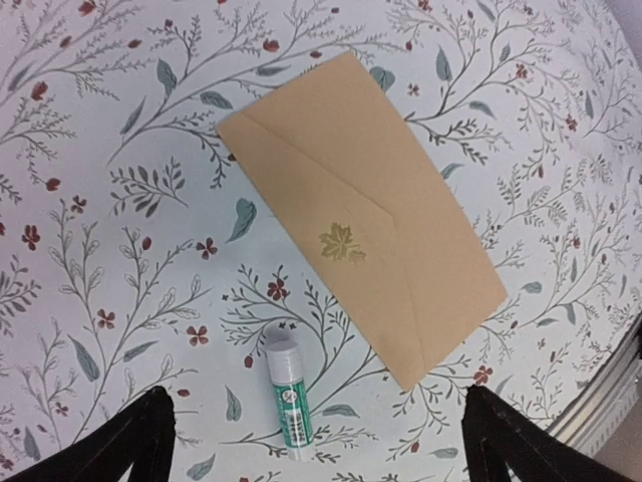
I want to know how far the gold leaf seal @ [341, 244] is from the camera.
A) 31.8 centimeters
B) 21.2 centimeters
B) 21.2 centimeters
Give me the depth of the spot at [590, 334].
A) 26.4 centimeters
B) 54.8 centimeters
A) 26.4 centimeters
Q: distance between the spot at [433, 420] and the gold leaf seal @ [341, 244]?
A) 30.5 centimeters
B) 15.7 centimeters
B) 15.7 centimeters
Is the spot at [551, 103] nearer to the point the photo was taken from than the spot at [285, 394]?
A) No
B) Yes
A) No
